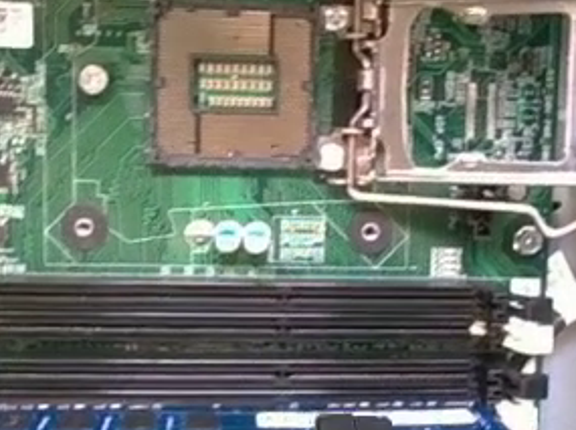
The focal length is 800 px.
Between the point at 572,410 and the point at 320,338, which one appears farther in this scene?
the point at 572,410

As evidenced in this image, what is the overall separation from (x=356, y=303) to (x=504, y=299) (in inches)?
1.50

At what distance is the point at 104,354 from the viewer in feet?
0.679

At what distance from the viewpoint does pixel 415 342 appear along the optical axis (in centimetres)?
21.3

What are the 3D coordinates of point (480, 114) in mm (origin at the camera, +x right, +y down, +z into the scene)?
(51, -27, 213)

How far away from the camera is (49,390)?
207mm

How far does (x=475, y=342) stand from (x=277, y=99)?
83 millimetres

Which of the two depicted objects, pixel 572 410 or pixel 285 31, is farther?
pixel 572 410

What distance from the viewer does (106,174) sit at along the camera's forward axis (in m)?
0.208

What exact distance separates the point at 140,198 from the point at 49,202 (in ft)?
0.077

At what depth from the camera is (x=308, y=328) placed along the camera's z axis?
0.210 metres

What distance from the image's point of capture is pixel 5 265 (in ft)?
0.682

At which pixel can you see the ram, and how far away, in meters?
[237, 422], 0.199 meters

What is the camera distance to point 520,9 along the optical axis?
0.192m

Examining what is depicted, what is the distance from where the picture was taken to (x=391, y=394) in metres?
0.212

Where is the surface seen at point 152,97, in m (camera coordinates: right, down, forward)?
(-0.035, -0.030, 0.205)

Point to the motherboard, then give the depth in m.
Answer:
(116,154), 0.207 m

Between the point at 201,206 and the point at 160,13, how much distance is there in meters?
0.050

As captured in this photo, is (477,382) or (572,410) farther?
(572,410)
